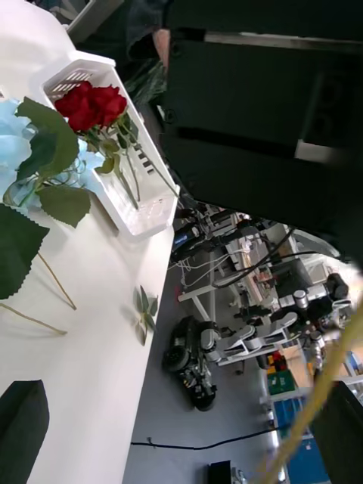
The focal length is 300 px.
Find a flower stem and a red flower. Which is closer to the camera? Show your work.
Flower stem: pixel (35, 320), depth: about 36.7 cm
Red flower: pixel (85, 107), depth: about 56.6 cm
Depths: 36.7 < 56.6
Closer to the camera: flower stem
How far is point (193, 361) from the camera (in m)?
2.229
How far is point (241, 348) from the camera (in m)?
2.318
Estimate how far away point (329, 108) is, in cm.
7.5
